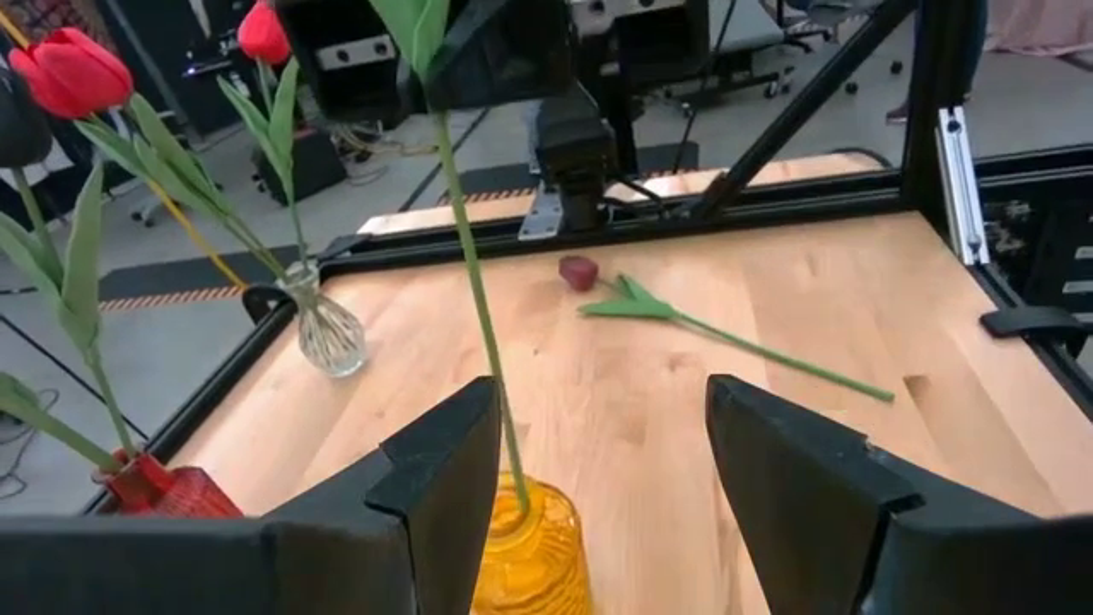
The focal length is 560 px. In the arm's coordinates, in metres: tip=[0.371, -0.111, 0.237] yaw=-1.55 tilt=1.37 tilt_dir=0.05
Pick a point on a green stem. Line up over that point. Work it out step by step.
Green stem: at (878, 393)
Spot straight below the gripper: below the image
Gap right in the image ≈ 0.190 m
Gap up in the image ≈ 0.226 m
Image right, in the arm's axes = (cos(yaw), sin(yaw)) = (cos(-1.55), sin(-1.55)) = (0.021, -1.000)
Image up, in the arm's axes = (-sin(yaw), cos(yaw)) = (1.000, 0.021)
Move = gap right × image right + gap up × image up = 0.190 × (0.021, -1.000) + 0.226 × (1.000, 0.021) = (0.230, -0.185) m
Goal = tip + move = (0.371, -0.111) + (0.230, -0.185) = (0.601, -0.296) m
Length of the move = √(0.230² + (-0.185)²) = 0.295 m
Lined up before moving (within 0.02 m)? 0.295 ≥ 0.02, so no
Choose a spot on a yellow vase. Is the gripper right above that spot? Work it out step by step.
Yellow vase: at (533, 573)
Spot straight below the gripper: below the image
Gap right in the image ≈ -0.048 m
Gap up in the image ≈ 0.073 m
Image right, in the arm's axes = (cos(yaw), sin(yaw)) = (cos(-1.55), sin(-1.55)) = (0.021, -1.000)
Image up, in the arm's axes = (-sin(yaw), cos(yaw)) = (1.000, 0.021)
Move = gap right × image right + gap up × image up = -0.048 × (0.021, -1.000) + 0.073 × (1.000, 0.021) = (0.072, 0.050) m
Goal = tip + move = (0.371, -0.111) + (0.072, 0.050) = (0.443, -0.061) m
Length of the move = √(0.072² + 0.050²) = 0.088 m
Lined up (within 0.02 m)? 0.088 ≥ 0.02, so no
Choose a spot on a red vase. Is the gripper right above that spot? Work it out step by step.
Red vase: at (161, 492)
Spot straight below the gripper: below the image
Gap right in the image ≈ -0.280 m
Gap up in the image ≈ 0.145 m
Image right, in the arm's axes = (cos(yaw), sin(yaw)) = (cos(-1.55), sin(-1.55)) = (0.021, -1.000)
Image up, in the arm's axes = (-sin(yaw), cos(yaw)) = (1.000, 0.021)
Move = gap right × image right + gap up × image up = -0.280 × (0.021, -1.000) + 0.145 × (1.000, 0.021) = (0.139, 0.283) m
Goal = tip + move = (0.371, -0.111) + (0.139, 0.283) = (0.510, 0.172) m
Length of the move = √(0.139² + 0.283²) = 0.315 m
Lined up (within 0.02 m)? 0.315 ≥ 0.02, so no
